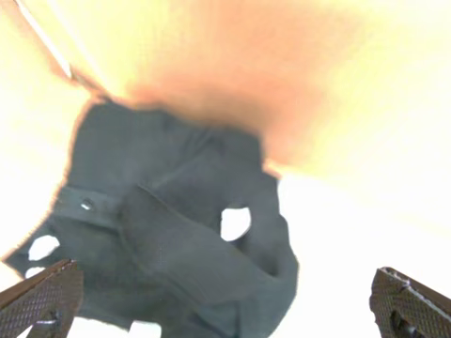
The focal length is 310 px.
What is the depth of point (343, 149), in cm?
34.2
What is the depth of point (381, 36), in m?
0.195
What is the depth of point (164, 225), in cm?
24.9
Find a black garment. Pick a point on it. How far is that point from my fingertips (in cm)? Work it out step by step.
Where the fingertips would meet: at (225, 277), depth ≈ 9.5 cm
Black garment: at (163, 170), depth ≈ 32.1 cm
Forward = object depth - fingertip depth = 32.1 - 9.5 = 22.6 cm
Right of the fingertips ≈ -6.7 cm
Down from the fingertips ≈ -3.3 cm
Straight-line distance = sqrt(forward^2 + right^2 + down^2) = sqrt(22.6^2 + (-6.7)^2 + (-3.3)^2) = 23.8 cm
